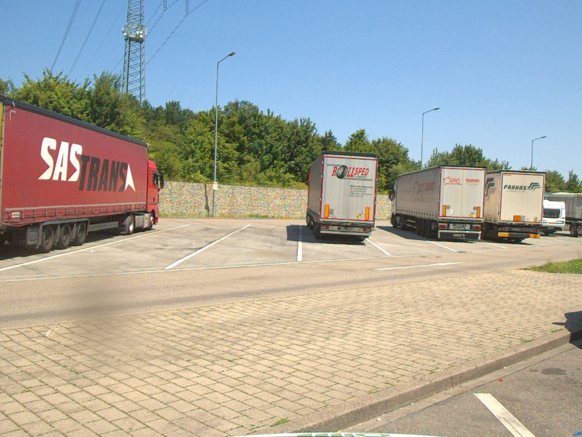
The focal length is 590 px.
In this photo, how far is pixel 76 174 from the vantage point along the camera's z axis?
19552 mm

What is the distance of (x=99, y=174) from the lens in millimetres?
21700

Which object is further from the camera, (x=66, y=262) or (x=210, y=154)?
(x=210, y=154)

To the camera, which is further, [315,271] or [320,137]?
[320,137]

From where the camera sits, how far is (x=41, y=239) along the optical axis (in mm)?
17318

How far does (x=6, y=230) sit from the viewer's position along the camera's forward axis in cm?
1558

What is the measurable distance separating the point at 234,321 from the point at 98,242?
15.8 meters

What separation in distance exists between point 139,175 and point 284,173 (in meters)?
32.9

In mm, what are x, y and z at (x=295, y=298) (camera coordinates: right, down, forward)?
(71, 1209, 9367)

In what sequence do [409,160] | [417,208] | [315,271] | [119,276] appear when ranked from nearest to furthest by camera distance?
1. [119,276]
2. [315,271]
3. [417,208]
4. [409,160]

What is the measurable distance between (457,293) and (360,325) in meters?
3.77

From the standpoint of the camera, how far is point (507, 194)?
3268cm

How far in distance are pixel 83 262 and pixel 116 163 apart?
8.28 meters

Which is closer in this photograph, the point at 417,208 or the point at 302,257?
the point at 302,257

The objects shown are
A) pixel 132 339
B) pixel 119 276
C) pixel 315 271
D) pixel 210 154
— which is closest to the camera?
pixel 132 339

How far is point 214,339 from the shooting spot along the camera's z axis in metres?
6.52

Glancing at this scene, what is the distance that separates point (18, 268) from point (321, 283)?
7.49 meters

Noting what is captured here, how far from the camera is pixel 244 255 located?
19987mm

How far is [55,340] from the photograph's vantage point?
624 cm

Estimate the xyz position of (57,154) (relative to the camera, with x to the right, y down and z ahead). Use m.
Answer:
(-7.09, -1.87, 18.11)

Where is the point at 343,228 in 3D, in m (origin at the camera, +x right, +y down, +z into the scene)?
(2.39, 0.44, 26.89)

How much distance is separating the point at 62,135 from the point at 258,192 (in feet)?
113

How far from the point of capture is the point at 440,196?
3186 centimetres
